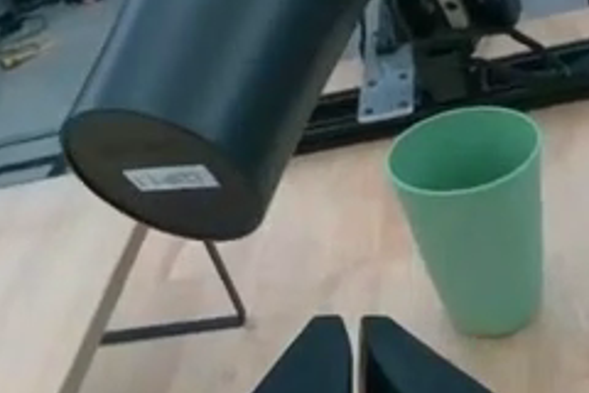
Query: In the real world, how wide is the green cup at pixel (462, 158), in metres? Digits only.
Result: 0.072
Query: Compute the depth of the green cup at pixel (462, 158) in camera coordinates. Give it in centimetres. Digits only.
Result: 47.8
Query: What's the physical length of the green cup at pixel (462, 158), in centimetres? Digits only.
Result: 13.6
